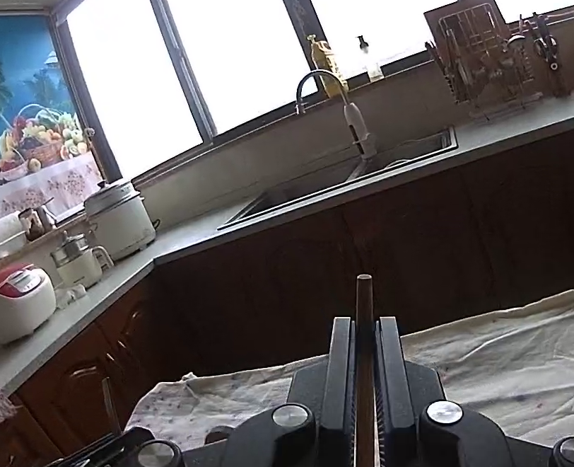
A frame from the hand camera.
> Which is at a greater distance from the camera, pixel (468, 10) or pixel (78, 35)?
pixel (78, 35)
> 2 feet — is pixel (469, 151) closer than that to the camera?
No.
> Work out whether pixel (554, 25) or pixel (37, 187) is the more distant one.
pixel (37, 187)
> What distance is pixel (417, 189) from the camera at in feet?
3.7
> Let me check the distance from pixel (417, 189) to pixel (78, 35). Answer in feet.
7.1
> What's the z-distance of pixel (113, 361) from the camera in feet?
4.0
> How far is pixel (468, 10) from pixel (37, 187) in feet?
6.6
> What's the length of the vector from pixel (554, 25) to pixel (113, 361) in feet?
6.1
